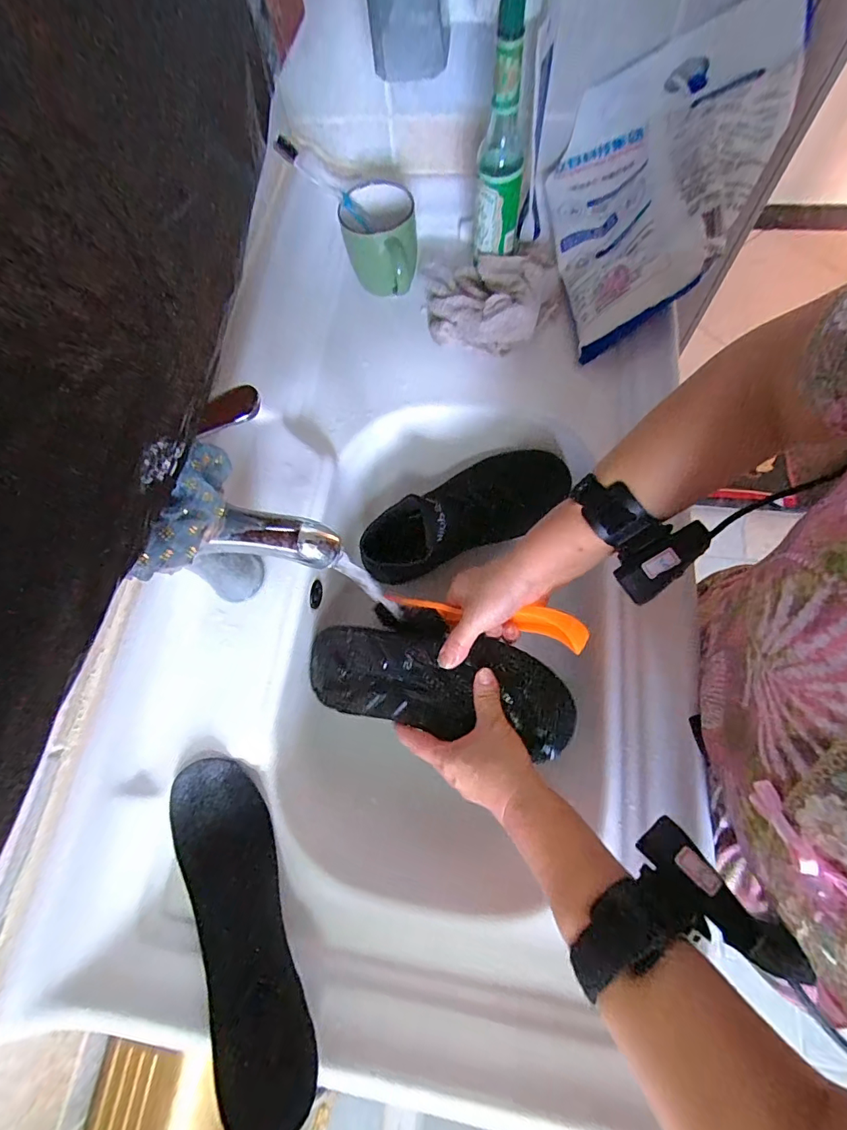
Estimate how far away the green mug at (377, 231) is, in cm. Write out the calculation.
Opposite edges: (377, 180), (377, 296)
Actual size: about 13.8 cm
Size in pixels = 296 - 180 = 116 px
Focal length: about 460 px
Depth = focal length * actual size / size in pixels = 460 * 13.8 / 116 = 54.7 cm
